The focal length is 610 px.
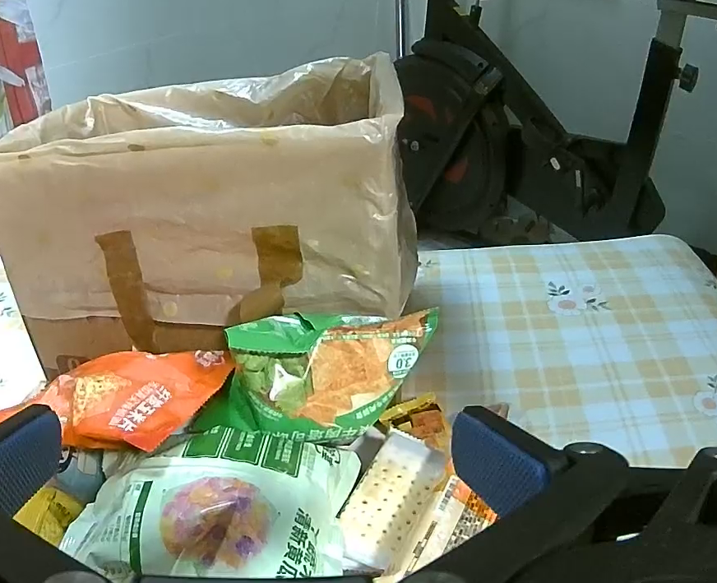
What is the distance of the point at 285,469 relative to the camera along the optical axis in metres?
0.31

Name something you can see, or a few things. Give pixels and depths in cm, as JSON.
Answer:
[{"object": "orange packet", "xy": [137, 395], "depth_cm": 32.0}, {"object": "green-and-orange packet", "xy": [326, 365], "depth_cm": 33.8}, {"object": "checked table", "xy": [630, 361], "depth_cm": 46.9}, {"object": "cracker pack", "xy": [392, 497], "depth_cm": 35.2}, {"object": "white-and-green packet", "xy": [220, 515], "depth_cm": 26.1}, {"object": "exercise bike", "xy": [533, 114], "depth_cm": 128.1}]

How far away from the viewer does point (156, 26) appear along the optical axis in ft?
4.13

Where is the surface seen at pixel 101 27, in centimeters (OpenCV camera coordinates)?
(-54.7, -58.1, 116.7)

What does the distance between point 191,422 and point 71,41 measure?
1.12m

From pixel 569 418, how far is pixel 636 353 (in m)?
0.10

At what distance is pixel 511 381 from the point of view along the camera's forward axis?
46.8 centimetres

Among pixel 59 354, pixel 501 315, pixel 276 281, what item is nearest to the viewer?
pixel 276 281

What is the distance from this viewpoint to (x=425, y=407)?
434 mm

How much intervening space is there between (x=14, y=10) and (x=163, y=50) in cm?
51.1

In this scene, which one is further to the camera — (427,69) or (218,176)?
(427,69)

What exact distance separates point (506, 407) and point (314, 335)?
0.543 feet

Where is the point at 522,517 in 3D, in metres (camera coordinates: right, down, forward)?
(0.022, 0.029, 0.073)

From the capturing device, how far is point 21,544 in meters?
0.06

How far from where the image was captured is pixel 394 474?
366 millimetres

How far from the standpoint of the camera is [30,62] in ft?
2.81

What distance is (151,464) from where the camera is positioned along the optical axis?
0.965 feet

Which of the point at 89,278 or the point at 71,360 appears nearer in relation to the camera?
the point at 89,278
